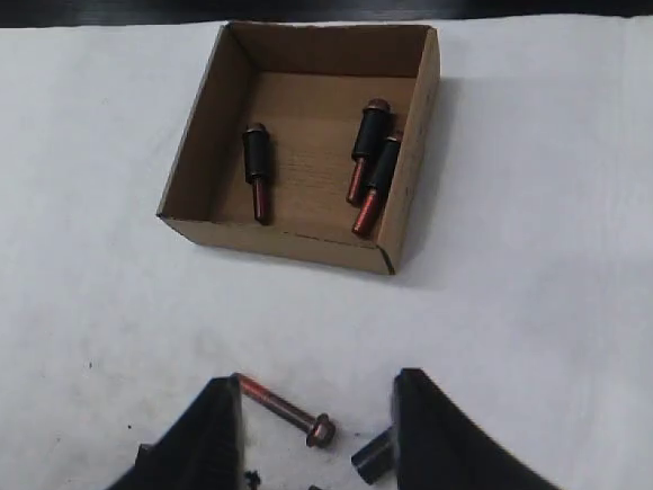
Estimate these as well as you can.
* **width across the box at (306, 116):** 15.4 cm
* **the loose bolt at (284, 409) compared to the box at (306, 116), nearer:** the loose bolt
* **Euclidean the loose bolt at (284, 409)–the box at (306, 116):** 20.5 cm
